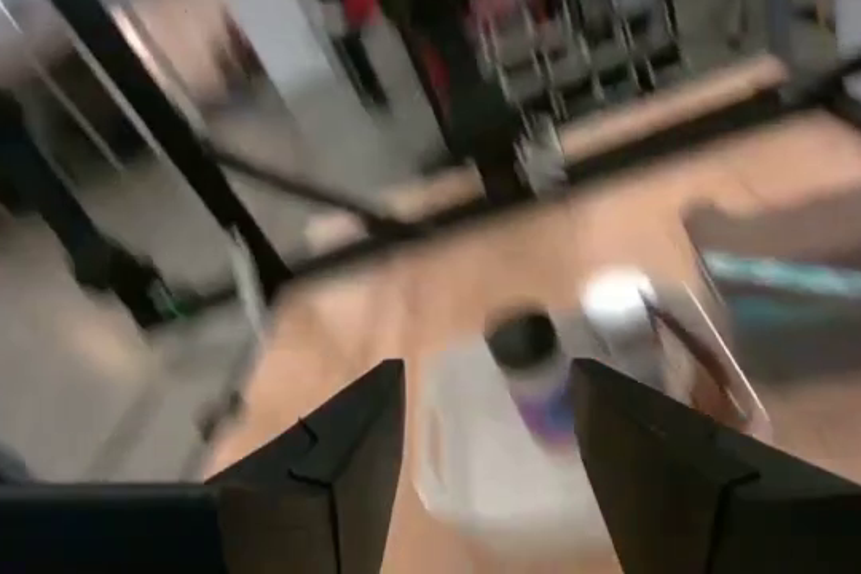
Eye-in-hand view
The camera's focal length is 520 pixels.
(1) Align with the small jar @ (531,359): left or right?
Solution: right
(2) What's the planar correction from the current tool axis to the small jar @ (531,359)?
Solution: right 1.9 inches, then down 3.8 inches
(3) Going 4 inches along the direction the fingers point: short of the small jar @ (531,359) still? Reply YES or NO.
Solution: YES
